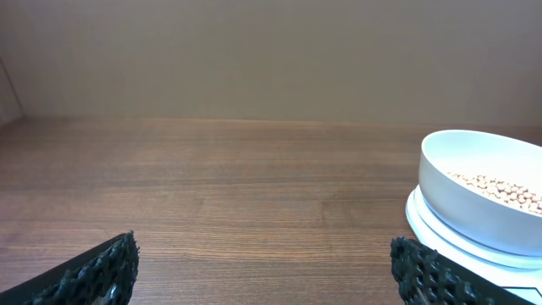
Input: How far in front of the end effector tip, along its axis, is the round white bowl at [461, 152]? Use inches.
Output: ~9.8 in
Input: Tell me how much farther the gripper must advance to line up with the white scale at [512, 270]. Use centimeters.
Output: ~11.5 cm
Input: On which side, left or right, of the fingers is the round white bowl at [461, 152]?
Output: Right
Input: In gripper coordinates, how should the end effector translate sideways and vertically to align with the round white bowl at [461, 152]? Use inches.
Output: Right: 9.7 in; down: 3.3 in
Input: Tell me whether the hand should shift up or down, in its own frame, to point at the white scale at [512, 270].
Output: Down
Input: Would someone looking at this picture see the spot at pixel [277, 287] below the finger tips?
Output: Yes
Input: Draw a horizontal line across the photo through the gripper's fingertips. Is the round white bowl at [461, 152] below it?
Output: No
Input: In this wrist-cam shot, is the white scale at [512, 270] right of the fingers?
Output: Yes
